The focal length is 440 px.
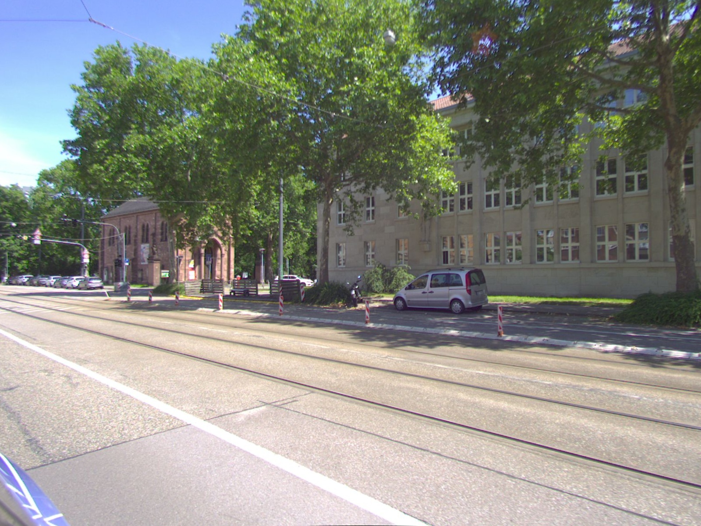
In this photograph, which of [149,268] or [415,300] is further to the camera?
[149,268]

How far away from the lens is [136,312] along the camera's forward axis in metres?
19.2

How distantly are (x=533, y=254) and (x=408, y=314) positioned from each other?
1151 centimetres

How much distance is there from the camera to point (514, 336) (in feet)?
34.8

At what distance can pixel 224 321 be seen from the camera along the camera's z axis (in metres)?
14.9

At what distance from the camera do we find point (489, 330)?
1210 cm

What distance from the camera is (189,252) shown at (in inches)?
1775

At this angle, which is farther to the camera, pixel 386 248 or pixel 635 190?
pixel 386 248

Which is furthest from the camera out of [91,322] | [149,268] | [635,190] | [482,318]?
[149,268]

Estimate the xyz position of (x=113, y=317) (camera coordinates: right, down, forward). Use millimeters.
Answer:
(-8733, 1956, 16471)

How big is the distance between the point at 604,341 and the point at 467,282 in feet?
24.4

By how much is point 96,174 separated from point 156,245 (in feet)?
81.0

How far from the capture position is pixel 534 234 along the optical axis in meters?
25.7

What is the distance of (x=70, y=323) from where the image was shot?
569 inches

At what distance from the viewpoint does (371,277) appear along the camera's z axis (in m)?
30.2

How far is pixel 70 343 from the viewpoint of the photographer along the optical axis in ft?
32.8

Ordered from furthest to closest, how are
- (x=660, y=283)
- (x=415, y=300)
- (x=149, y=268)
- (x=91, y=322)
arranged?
(x=149, y=268), (x=660, y=283), (x=415, y=300), (x=91, y=322)

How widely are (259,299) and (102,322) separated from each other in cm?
1422

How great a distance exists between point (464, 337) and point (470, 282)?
23.7ft

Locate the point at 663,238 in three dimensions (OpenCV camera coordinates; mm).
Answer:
(15467, -1157, 21072)

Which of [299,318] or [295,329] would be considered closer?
[295,329]

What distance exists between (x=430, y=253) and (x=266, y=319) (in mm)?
17359

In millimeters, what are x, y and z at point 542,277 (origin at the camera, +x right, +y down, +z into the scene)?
(11161, 838, 24971)
